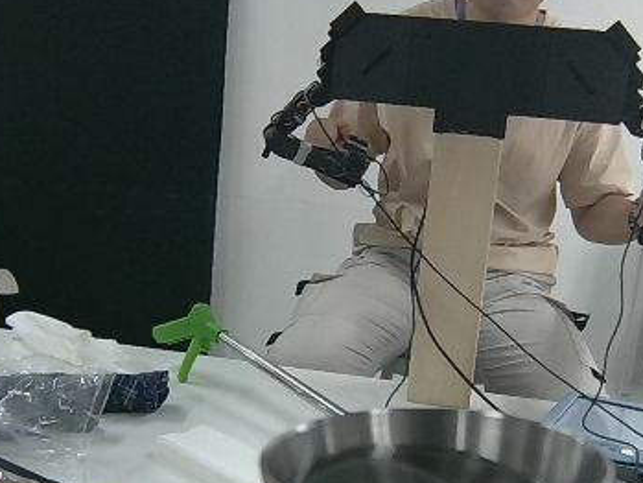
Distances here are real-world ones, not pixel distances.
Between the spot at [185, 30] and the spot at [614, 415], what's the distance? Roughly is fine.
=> I get 6 ft.
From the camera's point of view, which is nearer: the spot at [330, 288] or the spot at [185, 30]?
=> Should be the spot at [330, 288].
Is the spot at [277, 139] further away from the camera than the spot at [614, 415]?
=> yes
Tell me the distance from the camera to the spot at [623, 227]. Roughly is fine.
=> Roughly 5 ft from the viewpoint.
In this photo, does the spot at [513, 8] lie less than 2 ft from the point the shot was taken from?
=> no
